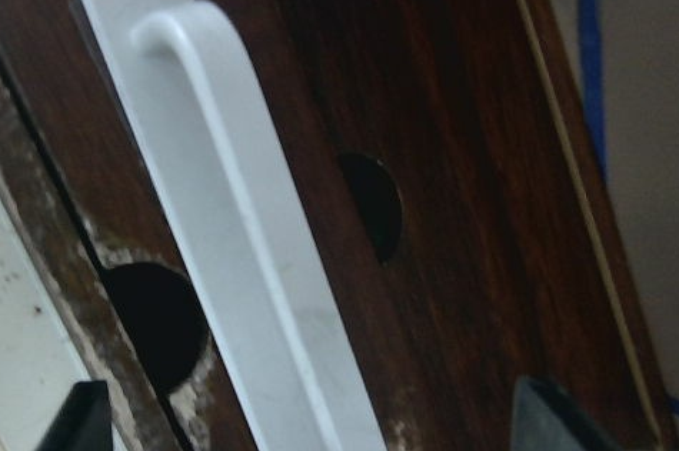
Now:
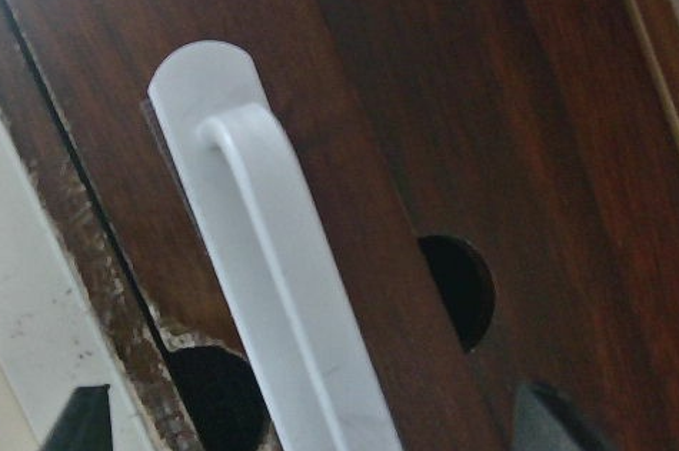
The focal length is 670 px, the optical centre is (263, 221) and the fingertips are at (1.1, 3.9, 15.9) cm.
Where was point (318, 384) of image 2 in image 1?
[273, 282]
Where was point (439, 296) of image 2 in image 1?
[358, 210]
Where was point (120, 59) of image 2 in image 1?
out of view
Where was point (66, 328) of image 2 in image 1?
out of view
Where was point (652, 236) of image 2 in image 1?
[524, 159]
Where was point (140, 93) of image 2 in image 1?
out of view
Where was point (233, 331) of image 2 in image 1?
[172, 246]
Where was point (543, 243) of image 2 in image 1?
[440, 163]
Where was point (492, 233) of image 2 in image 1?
[397, 153]
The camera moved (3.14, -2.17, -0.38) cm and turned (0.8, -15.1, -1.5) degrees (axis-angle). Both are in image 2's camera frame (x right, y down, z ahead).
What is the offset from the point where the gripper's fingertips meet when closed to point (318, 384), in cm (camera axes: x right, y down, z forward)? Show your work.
Same point in image 1: (273, 282)
Lens distortion: small
With the camera's turn undone = (273, 282) rotated by (-0.8, 15.1, 1.5) degrees = (453, 297)
Parallax in x = 453 - 318 = 135 px
Pixels from centre = 453 - 263 = 190 px
Depth = (focal length * move right - pixels from centre * move ahead) / parallax = (670 * 3.14 - 190 * (-0.38)) / 135 = (2103.8 - (-72.2)) / 135 = 2176 / 135 = 16.1 cm
Right of the camera = (x - centre x) * depth / focal length = (318 - 263) * 16.1 / 670 = 1.3 cm
Down from the camera = (y - centre y) * depth / focal length = (384 - 221) * 16.1 / 670 = 3.9 cm
Offset = (right, down, depth) - fingertips = (1.3, 3.9, 16.1) - (1.1, 3.9, 15.9) = (0.2, 0.0, 0.2) cm
Would the fingertips close on that exact spot? yes
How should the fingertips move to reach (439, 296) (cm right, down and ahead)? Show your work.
Same point in image 1: (358, 210)
Lens distortion: small
With the camera's turn undone = (358, 210) rotated by (-0.8, 15.1, 1.5) degrees = (550, 224)
Parallax in x = 550 - 439 = 111 px
Pixels from centre = 550 - 263 = 287 px
Depth = (focal length * move right - pixels from centre * move ahead) / parallax = (670 * 3.14 - 287 * (-0.38)) / 111 = (2103.8 - (-109.06)) / 111 = 2212.86 / 111 = 19.9 cm
Right of the camera = (x - centre x) * depth / focal length = (439 - 263) * 19.9 / 670 = 5.2 cm
Down from the camera = (y - centre y) * depth / focal length = (296 - 221) * 19.9 / 670 = 2.2 cm
Offset = (right, down, depth) - fingertips = (5.2, 2.2, 19.9) - (1.1, 3.9, 15.9) = (4.1, -1.7, 4.0) cm
Would the fingertips close on that exact spot? no
